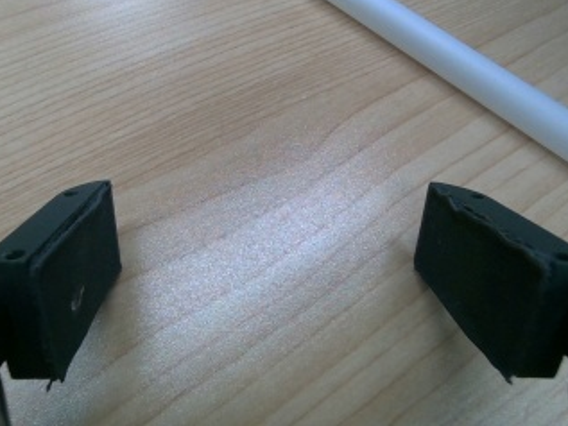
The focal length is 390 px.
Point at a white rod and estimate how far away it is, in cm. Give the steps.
Position in the image: (533, 111)
Edges: (473, 97), (495, 63)
Size in pixels = √((495 − 473)² + (97 − 63)²) = 40 px
Real size ≈ 1.2 cm
Depth = focal length × real size ÷ size in pixels = 390 × 1.2 ÷ 40 = 11.7 cm
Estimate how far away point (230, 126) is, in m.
0.121
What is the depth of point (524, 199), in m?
0.112
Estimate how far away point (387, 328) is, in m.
0.096
